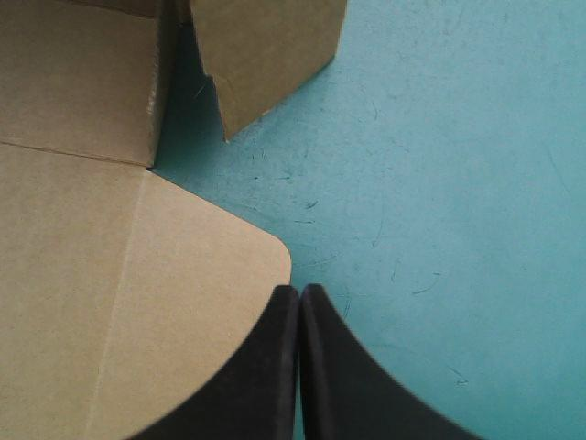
Tell me if the surface at <291, 395> is nearer to the camera than 1 in.
Options: No | Yes
Answer:
No
Need to know if the surface at <497, 44> is further from the camera than the surface at <290, 368>.
Options: Yes | No
Answer:
Yes
what's the real distance the surface at <310, 128> to the surface at <291, 395>
Options: 30 in | 53 in | 9 in | 16 in
Answer:
9 in
is the camera less than 5 in away from the surface at <463, 129>
Options: Yes | No
Answer:
No
